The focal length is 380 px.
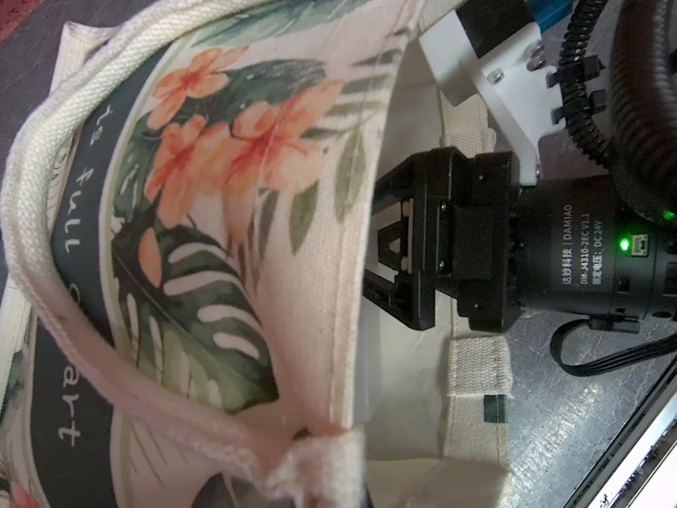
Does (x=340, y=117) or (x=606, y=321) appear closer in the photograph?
(x=340, y=117)

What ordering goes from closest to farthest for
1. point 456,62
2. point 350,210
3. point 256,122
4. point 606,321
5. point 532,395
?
1. point 350,210
2. point 256,122
3. point 606,321
4. point 456,62
5. point 532,395

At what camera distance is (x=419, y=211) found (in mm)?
150

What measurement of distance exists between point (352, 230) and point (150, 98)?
0.399 ft

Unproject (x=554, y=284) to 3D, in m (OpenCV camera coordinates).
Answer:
(0.086, 0.012, 0.155)

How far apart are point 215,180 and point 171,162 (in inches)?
1.23

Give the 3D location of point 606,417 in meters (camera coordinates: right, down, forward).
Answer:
(0.195, 0.112, 0.280)

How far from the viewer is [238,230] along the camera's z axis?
3.90 inches

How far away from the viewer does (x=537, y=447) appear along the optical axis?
11.00 inches

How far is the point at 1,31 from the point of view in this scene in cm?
46.1

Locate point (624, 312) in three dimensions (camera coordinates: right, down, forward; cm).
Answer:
(11.0, 2.2, 15.0)

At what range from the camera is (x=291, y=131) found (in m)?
0.100

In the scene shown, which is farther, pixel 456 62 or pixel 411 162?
pixel 456 62

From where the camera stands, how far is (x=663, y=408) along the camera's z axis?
27.7cm

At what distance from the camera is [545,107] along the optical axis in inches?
6.95

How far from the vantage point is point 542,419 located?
0.284m

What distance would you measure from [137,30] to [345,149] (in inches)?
5.43

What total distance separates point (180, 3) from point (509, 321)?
0.183m

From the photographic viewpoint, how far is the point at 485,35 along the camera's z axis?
17.6 cm

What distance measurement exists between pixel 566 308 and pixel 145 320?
0.528ft

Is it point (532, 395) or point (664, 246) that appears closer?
point (664, 246)

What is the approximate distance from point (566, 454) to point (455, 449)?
0.088 m

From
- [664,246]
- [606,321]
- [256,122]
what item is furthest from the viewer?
[606,321]
